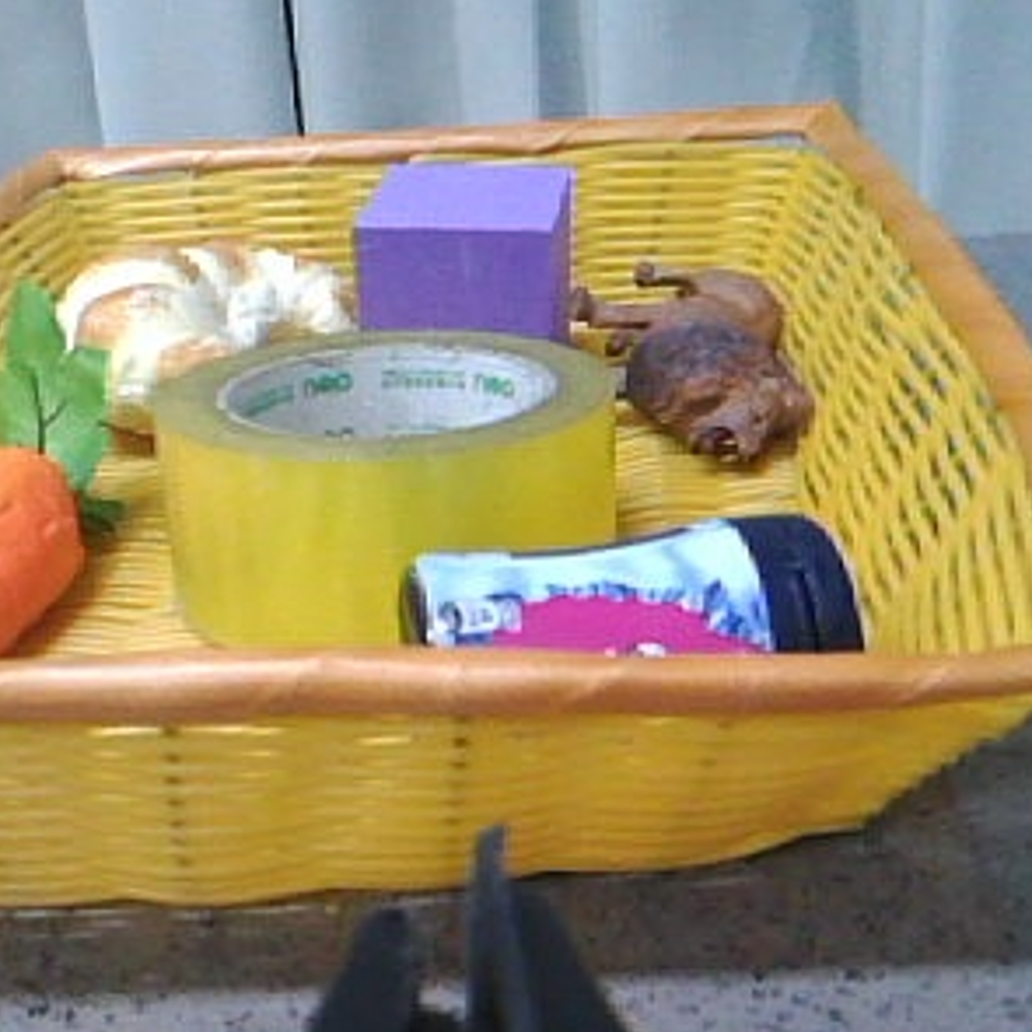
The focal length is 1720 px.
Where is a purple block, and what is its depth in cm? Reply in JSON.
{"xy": [463, 243], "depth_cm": 50.0}
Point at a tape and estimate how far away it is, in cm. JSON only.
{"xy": [316, 460], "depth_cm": 36.5}
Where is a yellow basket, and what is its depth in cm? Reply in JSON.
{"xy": [946, 460], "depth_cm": 35.9}
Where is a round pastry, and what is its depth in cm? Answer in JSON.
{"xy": [169, 306], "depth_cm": 51.0}
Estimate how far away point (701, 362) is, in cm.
47.4
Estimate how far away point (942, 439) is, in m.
0.37
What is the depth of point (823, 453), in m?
0.45
